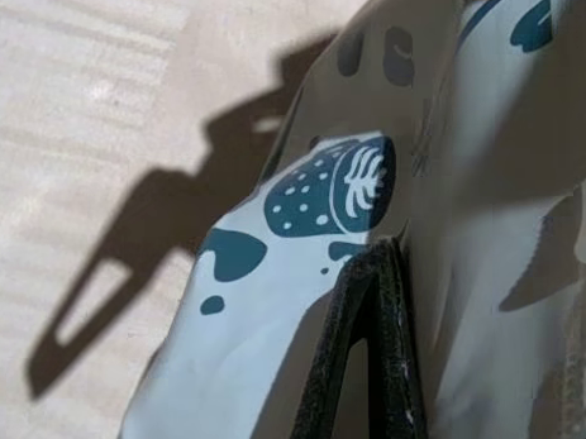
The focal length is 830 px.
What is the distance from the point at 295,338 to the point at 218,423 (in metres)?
0.018

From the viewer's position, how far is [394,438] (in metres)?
0.082

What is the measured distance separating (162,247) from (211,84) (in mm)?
58

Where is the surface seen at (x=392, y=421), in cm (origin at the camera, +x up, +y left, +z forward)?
(-2.1, -1.0, 8.4)

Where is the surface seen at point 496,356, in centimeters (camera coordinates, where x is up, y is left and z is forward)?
(-1.4, -2.1, 8.2)

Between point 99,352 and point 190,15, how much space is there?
114 millimetres

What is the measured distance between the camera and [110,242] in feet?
0.757

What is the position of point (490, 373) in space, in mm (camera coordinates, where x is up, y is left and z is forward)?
(-16, -20, 82)

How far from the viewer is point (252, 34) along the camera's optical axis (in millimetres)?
274

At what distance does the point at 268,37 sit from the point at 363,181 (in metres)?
0.148

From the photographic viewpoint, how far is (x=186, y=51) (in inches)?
10.40

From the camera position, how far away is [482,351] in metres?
0.084

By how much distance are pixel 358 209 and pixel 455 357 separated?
0.053m

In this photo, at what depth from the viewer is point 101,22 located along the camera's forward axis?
0.259m

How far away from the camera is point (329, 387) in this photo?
0.093 metres

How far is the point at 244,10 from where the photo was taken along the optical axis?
0.277 metres

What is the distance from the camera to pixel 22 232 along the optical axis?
0.225m
